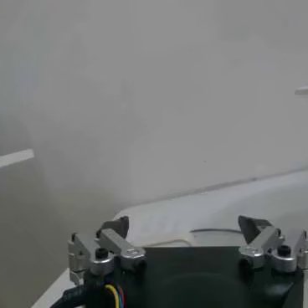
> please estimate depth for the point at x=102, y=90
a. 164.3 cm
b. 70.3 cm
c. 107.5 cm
b
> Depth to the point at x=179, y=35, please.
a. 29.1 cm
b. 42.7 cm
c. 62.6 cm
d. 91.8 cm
c
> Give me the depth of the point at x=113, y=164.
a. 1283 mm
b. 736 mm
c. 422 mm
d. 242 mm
b
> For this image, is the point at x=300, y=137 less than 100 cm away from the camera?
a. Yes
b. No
a
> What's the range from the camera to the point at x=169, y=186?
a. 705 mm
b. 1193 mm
a
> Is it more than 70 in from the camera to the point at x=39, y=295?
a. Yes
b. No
b
